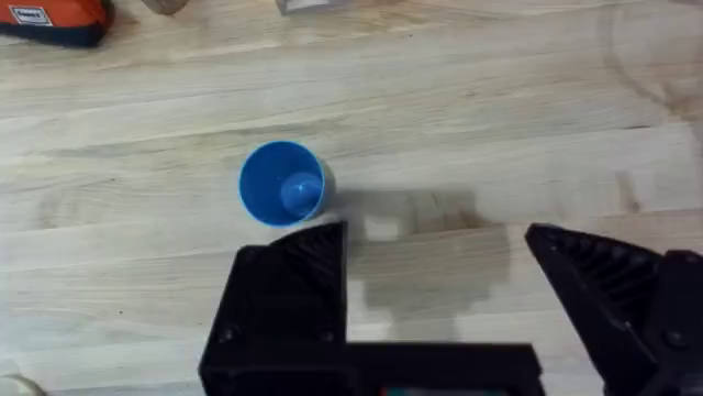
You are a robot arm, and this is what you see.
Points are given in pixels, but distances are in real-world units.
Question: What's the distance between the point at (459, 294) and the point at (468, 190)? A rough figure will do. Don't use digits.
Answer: eleven centimetres

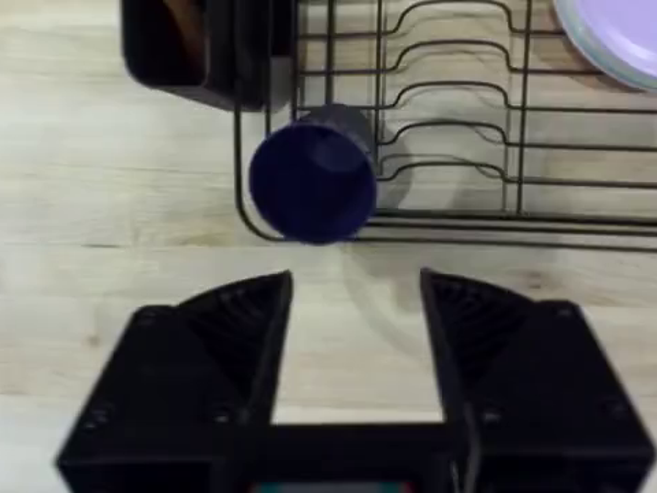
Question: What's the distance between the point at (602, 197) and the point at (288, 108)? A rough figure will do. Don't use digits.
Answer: twenty-six centimetres

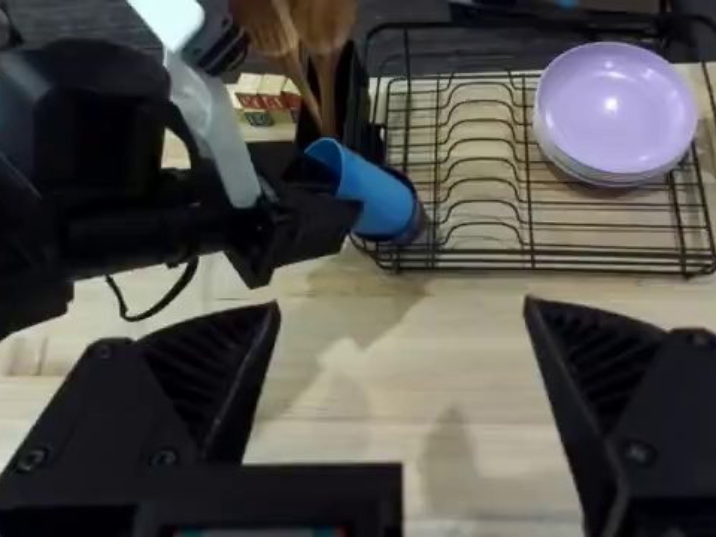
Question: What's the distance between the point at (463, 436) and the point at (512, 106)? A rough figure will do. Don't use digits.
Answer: forty-one centimetres

